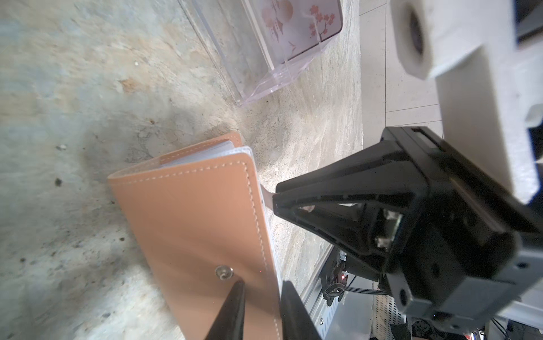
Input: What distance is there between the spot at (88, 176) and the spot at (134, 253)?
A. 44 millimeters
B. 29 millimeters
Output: A
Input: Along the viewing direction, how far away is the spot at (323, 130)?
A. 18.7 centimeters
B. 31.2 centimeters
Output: B
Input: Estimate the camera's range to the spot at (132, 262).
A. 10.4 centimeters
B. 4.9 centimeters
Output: A
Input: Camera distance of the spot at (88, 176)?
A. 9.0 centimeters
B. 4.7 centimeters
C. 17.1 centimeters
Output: A
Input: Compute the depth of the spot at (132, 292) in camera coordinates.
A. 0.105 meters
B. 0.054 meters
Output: A
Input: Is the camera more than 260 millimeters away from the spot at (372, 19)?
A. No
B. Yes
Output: B
